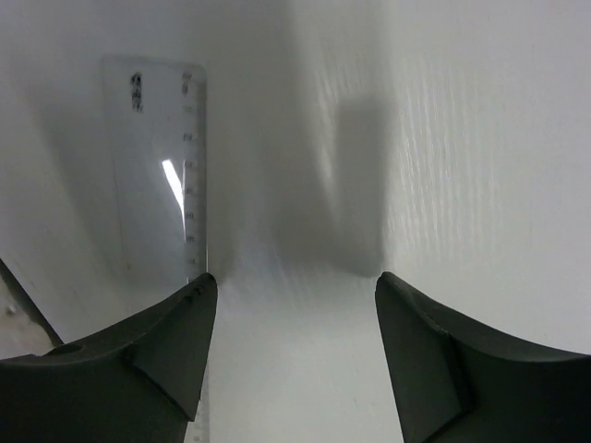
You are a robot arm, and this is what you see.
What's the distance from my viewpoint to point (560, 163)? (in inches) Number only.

5.4

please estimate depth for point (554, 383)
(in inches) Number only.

1.9

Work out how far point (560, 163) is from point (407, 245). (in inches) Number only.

2.6

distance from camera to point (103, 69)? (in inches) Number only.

4.5

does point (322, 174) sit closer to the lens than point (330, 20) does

no

